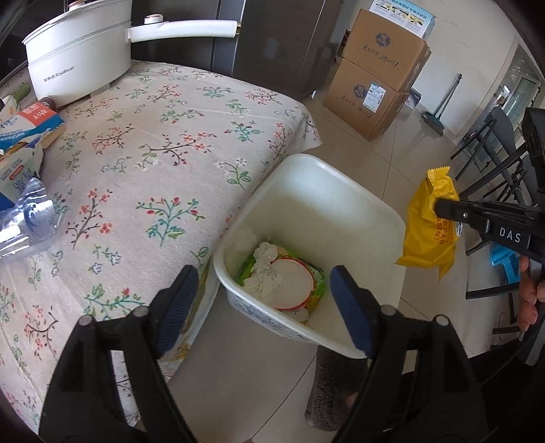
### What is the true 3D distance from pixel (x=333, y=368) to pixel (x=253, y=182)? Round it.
38 cm.

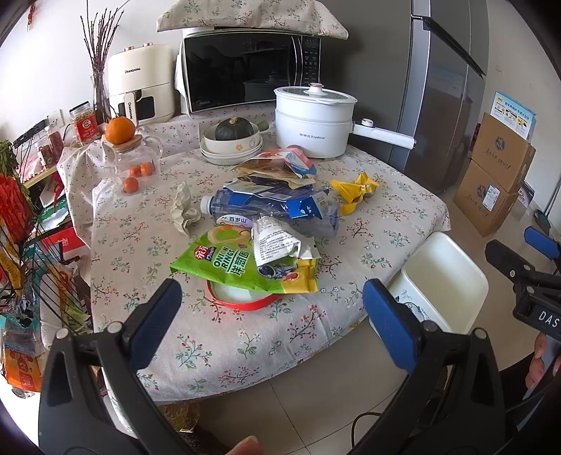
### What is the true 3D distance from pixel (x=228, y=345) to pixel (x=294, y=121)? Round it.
50 cm.

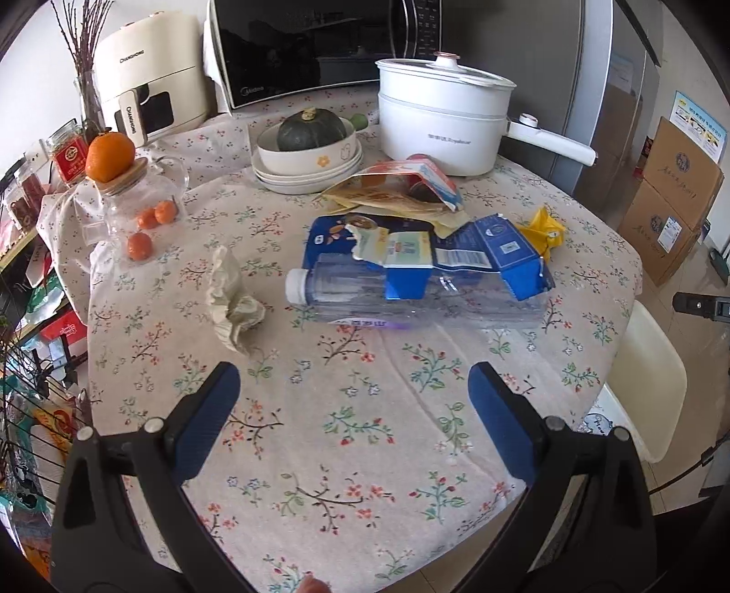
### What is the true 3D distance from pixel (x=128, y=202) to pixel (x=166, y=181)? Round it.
7 cm.

